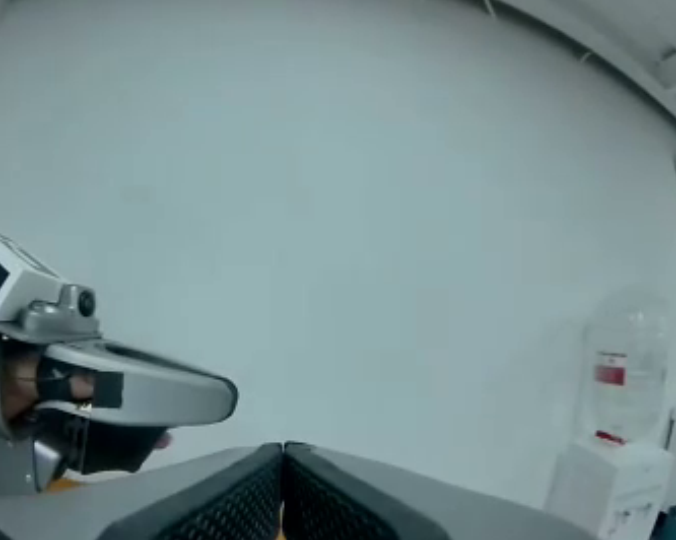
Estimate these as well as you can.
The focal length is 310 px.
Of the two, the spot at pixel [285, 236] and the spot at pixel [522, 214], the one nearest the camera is the spot at pixel [285, 236].
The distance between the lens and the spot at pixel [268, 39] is 100.7 cm.
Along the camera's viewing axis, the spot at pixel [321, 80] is 102.5 cm out.
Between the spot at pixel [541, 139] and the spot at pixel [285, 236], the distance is 122.2 cm.
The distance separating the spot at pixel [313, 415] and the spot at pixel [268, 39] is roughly 134.0 cm.
